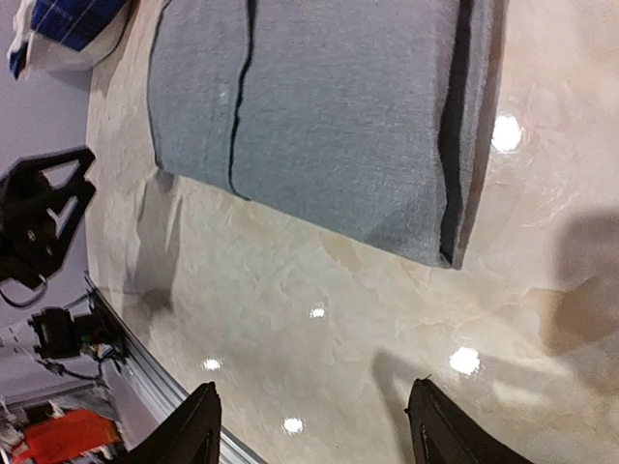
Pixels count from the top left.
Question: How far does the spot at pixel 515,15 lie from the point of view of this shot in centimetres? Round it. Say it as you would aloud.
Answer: ten centimetres

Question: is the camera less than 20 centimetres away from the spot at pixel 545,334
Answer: yes

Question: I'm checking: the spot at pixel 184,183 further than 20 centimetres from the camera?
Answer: yes

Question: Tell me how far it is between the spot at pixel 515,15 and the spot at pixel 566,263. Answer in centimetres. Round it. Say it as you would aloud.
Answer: ten centimetres

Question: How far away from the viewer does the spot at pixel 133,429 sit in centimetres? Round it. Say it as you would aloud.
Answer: fifty-seven centimetres

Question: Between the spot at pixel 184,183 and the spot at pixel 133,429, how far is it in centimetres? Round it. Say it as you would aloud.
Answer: sixty-four centimetres

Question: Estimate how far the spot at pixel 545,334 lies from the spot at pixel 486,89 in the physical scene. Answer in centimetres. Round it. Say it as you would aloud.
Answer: ten centimetres

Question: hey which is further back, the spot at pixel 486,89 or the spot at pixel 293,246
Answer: the spot at pixel 293,246

